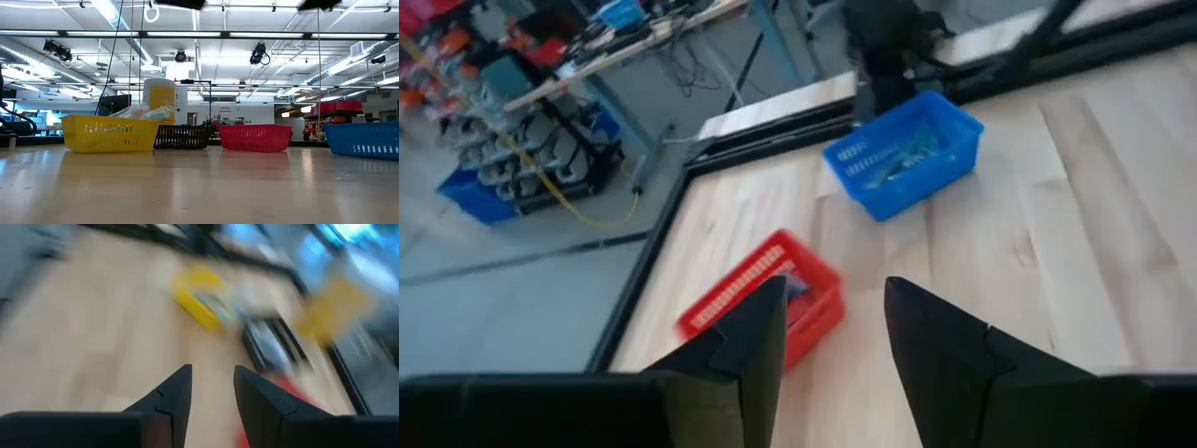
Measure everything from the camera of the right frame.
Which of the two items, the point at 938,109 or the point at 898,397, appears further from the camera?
the point at 938,109

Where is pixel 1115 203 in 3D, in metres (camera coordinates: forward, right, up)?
(0.356, 0.280, 0.022)

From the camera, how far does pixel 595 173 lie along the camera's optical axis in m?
2.825

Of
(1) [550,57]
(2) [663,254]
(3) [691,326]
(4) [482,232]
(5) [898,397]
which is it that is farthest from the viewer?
(4) [482,232]

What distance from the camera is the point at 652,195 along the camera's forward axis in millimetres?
2492

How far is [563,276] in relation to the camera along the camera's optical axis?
2.299 metres

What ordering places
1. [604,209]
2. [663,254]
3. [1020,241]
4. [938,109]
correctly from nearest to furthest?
[1020,241] < [938,109] < [663,254] < [604,209]

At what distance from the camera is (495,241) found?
2.999m

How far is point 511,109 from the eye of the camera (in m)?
2.182

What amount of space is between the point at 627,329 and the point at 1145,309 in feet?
1.758

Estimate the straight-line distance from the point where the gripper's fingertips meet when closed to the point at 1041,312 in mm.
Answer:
287

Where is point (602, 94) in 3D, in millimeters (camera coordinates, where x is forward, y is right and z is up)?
(2492, -1234, 826)

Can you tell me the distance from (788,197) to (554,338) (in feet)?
6.408

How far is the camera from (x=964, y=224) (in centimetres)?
40.9

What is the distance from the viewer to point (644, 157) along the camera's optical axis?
108.82 inches

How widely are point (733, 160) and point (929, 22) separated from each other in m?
0.350

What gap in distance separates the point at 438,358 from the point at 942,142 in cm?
298.1

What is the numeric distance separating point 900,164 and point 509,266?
9.795ft

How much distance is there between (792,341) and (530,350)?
2.173m

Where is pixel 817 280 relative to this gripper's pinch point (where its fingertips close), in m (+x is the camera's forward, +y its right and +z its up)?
(0.312, 0.006, -0.036)

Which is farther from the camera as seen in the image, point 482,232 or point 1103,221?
point 482,232

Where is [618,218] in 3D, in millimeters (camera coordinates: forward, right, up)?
(2477, -1123, 58)

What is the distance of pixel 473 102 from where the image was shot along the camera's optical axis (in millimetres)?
2245

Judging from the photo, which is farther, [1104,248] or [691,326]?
[691,326]

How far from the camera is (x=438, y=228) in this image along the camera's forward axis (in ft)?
11.924

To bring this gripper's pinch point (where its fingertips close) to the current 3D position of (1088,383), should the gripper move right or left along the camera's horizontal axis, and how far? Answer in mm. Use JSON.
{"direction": "right", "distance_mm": 19}

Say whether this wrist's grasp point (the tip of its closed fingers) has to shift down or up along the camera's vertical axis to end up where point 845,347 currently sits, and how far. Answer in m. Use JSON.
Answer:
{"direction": "down", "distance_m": 0.093}
